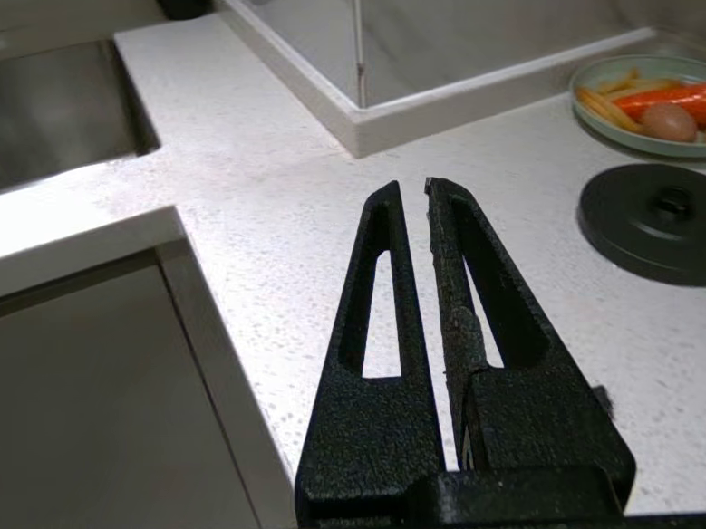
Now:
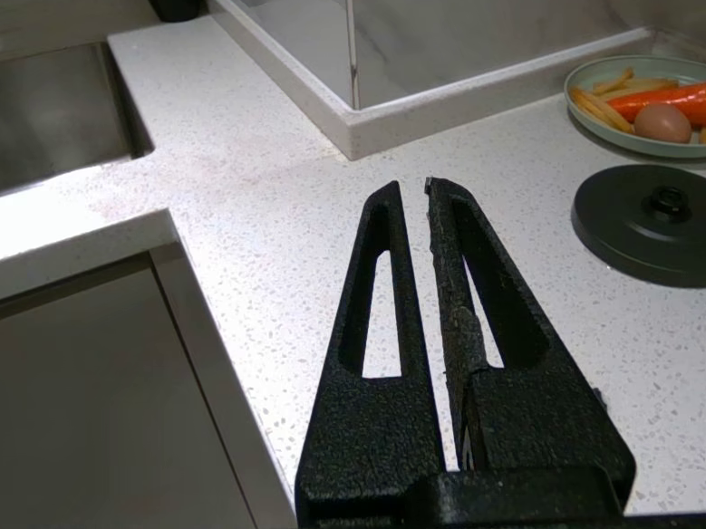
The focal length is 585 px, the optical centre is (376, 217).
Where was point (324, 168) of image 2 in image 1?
[331, 165]
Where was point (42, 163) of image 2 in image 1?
[47, 160]
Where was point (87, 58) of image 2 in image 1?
[93, 56]
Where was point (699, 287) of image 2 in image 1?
[704, 286]
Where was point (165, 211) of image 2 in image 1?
[172, 207]
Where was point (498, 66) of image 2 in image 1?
[503, 65]
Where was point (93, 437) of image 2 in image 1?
[98, 432]
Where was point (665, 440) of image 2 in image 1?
[671, 438]
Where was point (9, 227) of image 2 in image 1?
[17, 223]
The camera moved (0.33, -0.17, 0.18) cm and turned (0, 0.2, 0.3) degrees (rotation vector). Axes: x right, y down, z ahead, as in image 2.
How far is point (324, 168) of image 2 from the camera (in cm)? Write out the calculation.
Same point in image 1: (331, 165)
Lens distortion: small
Without the rotation = (331, 165) rotated by (0, -0.2, -0.3) degrees = (329, 165)
Disparity in x = 329 - 324 = 5 px, too small to triangulate
Depth by eye ≈ 55.2 cm
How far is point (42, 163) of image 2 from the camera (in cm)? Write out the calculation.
Same point in image 1: (47, 160)
Lens distortion: small
Without the rotation = (47, 160) rotated by (0, -0.2, -0.3) degrees = (44, 162)
Disparity in x = 44 - 42 = 2 px, too small to triangulate
Depth by eye ≈ 91.0 cm
